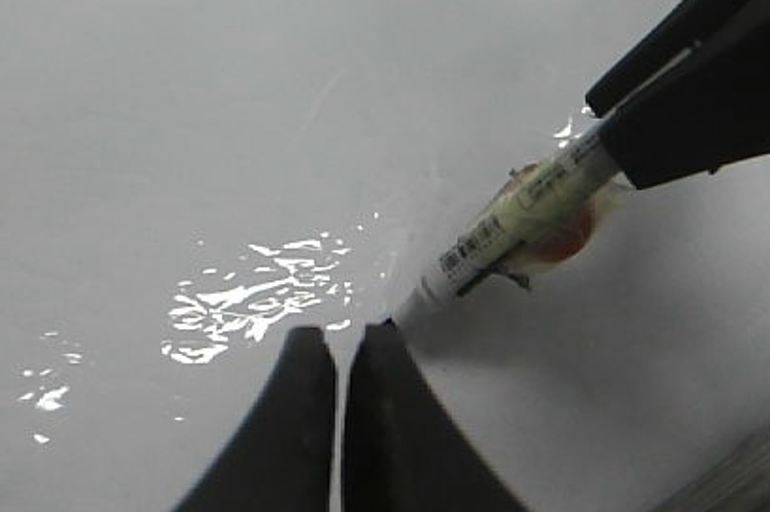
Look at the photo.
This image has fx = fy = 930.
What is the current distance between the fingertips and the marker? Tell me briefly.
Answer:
It's 6.2 inches.
